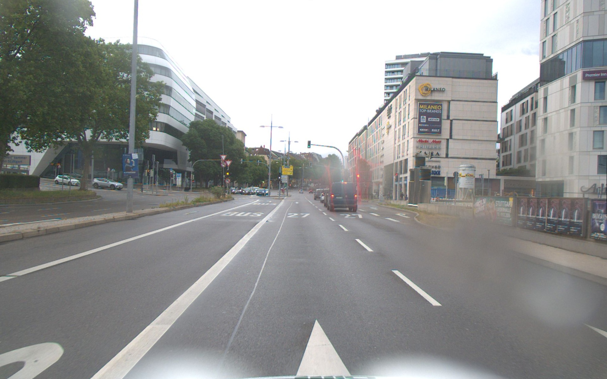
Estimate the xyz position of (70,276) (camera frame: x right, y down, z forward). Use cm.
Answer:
(-417, 151, 895)

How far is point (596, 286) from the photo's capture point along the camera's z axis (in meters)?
8.70

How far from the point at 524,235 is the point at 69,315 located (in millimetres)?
13087

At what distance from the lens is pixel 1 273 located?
30.4 ft

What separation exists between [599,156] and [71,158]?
59562 mm

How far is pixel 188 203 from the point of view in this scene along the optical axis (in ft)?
128

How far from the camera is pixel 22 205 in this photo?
3593 cm

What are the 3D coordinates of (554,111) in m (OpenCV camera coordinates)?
(34.03, -9.80, 70.49)

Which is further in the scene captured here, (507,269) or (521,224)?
(521,224)

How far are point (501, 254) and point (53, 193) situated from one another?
39.2 meters

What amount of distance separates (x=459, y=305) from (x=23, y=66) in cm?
3498

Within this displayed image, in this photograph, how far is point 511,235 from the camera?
1615 centimetres

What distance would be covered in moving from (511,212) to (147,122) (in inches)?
2046

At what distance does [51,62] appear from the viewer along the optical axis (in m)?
35.3

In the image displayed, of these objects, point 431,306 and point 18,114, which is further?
point 18,114

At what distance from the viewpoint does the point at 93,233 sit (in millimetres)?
16362

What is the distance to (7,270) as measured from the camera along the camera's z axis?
952 centimetres

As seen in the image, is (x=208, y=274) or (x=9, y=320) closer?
(x=9, y=320)

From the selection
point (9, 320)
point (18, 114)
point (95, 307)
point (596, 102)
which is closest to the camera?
point (9, 320)

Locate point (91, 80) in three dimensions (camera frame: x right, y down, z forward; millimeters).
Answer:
(-18435, -8577, 43321)

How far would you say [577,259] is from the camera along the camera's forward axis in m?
11.0

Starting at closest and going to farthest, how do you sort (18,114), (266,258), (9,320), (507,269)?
(9,320) < (507,269) < (266,258) < (18,114)

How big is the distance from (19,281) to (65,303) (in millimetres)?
2168
